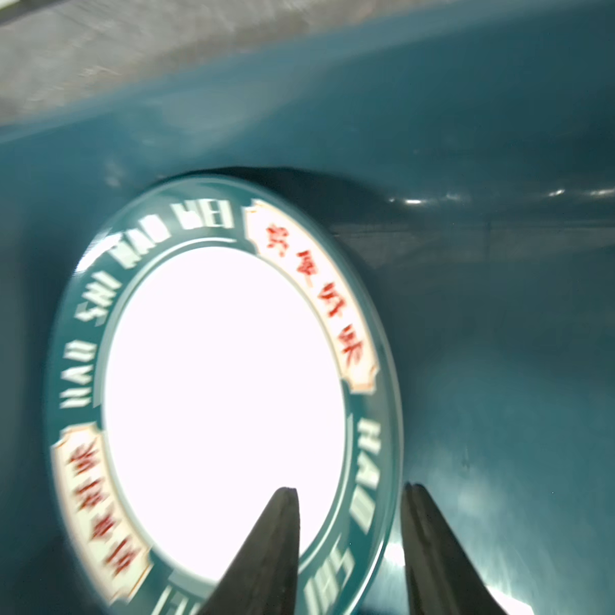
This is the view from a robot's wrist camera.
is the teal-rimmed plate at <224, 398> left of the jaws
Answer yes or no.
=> yes
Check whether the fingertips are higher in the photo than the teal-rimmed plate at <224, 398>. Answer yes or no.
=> no
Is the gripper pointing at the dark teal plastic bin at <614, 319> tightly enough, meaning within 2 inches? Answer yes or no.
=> no
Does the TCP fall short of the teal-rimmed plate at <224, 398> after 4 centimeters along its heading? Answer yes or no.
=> yes
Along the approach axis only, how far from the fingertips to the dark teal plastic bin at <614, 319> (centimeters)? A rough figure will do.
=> 5
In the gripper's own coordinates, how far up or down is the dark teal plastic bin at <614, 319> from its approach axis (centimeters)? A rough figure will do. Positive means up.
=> 3
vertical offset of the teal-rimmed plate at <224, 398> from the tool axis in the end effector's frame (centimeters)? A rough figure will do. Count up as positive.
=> -2
